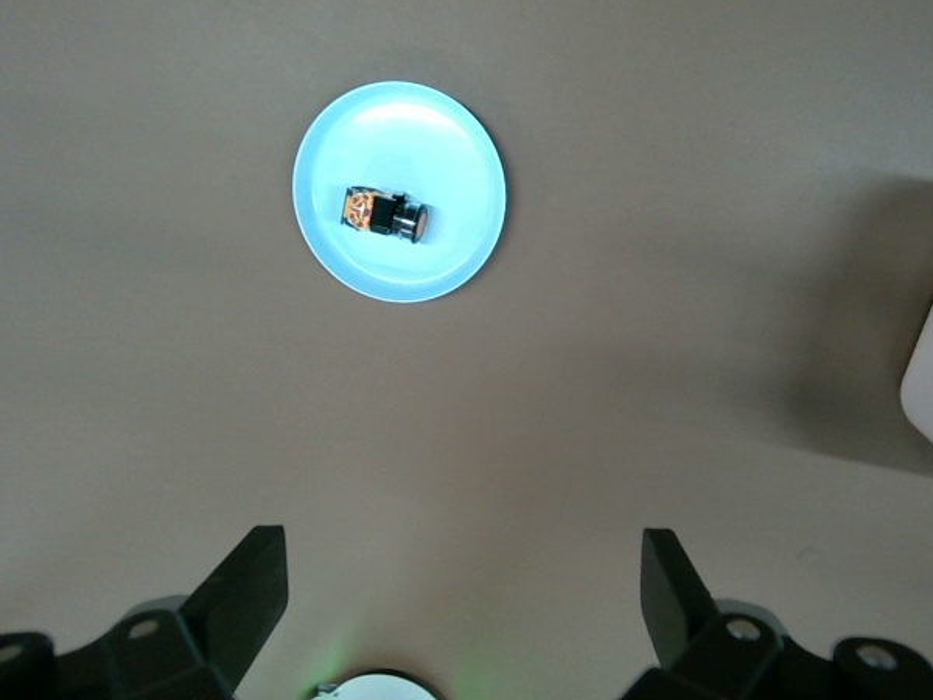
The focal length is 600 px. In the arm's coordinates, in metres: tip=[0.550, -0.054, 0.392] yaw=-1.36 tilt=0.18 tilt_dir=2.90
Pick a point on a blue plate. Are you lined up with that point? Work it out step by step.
Blue plate: at (406, 139)
Spot straight below the gripper: (525, 292)
Offset right in the image: about -0.099 m
Offset up in the image: about 0.136 m
Image right, in the arm's axes = (cos(yaw), sin(yaw)) = (cos(-1.36), sin(-1.36)) = (0.209, -0.978)
Image up, in the arm's axes = (-sin(yaw), cos(yaw)) = (0.978, 0.209)
Move = offset right * image right + offset up * image up = -0.099 * (0.209, -0.978) + 0.136 * (0.978, 0.209) = (0.112, 0.125) m
New position = tip + move = (0.550, -0.054) + (0.112, 0.125) = (0.662, 0.071) m
Distance to move = sqrt(0.112^2 + 0.125^2) = 0.168 m
Lined up (within 0.02 m)? 0.168 >= 0.02, so no
